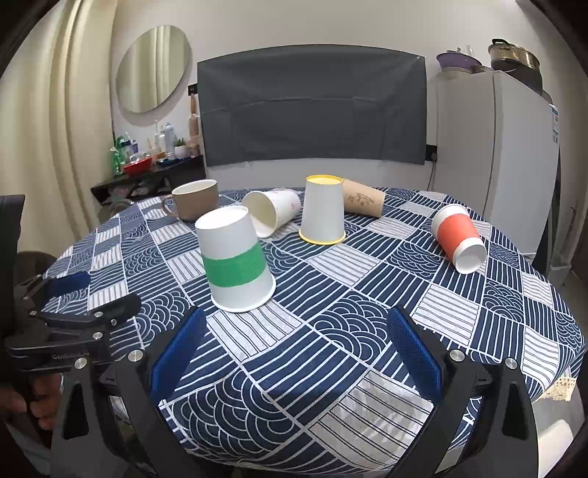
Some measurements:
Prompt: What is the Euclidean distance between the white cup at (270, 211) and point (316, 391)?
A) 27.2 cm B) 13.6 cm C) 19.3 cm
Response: A

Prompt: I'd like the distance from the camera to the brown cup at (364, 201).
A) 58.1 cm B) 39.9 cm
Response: B

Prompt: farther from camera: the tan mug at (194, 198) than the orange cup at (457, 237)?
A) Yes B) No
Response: A

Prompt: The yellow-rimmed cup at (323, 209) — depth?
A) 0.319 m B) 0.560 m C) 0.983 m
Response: A

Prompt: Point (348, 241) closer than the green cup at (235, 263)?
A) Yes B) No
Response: B

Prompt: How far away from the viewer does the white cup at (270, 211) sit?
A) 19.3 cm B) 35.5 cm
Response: B

